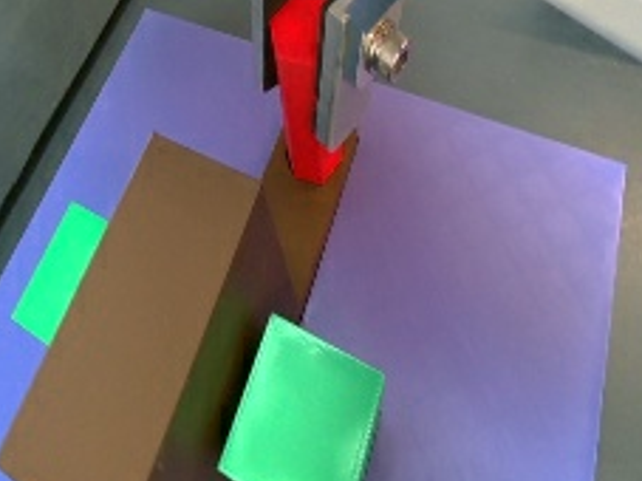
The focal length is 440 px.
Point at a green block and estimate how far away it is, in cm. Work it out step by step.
Location: (304, 425)
Opposite edges: (241, 407), (369, 453)
Apparent size = sqrt((369 - 241)^2 + (453 - 407)^2) = 136 px
Real size: about 3.0 cm
Distance = focal length * real size / apparent size = 440 * 3.0 / 136 = 9.7 cm
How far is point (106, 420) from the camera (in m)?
0.086
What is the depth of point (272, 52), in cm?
14.4
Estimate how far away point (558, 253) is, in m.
0.158
